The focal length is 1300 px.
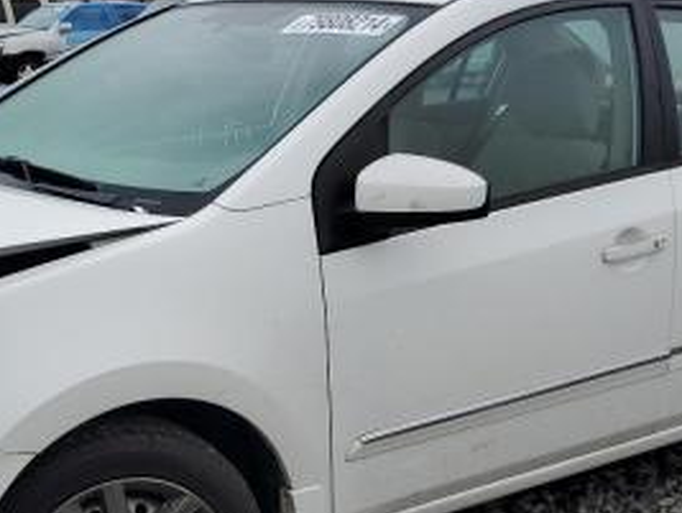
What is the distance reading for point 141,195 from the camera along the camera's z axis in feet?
9.96

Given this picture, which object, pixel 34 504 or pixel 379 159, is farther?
pixel 379 159

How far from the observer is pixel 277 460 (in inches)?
116

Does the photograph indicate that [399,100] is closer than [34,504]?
No

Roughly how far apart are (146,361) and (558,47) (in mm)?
1599

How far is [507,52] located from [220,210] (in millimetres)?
1027

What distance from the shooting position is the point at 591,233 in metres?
3.50

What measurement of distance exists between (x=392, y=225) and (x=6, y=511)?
1.10 meters

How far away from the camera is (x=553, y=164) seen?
3541mm

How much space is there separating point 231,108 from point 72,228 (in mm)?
700

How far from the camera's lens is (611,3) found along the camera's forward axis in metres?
3.80

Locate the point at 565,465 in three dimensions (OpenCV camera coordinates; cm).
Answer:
(62, 58, 360)

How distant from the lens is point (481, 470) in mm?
3373

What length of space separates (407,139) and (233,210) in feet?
1.82

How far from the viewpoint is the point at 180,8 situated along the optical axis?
414 centimetres

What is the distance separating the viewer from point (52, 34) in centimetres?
2054

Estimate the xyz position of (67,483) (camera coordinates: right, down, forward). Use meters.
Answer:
(-0.55, 0.46, 2.59)

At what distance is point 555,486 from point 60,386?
2202 mm

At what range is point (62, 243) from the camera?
2723 mm

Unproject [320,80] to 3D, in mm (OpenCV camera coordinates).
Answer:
(-53, -430, 3254)
